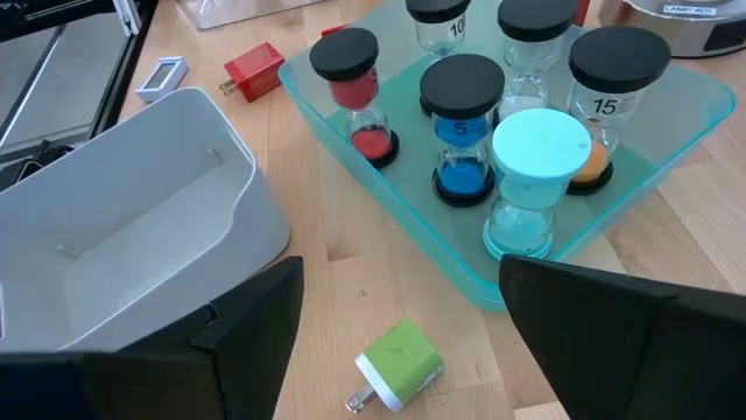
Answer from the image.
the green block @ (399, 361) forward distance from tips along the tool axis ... 6.4 centimeters
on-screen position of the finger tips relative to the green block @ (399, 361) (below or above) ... above
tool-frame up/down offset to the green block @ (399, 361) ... down 9.0 centimeters
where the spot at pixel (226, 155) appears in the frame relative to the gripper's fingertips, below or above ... above
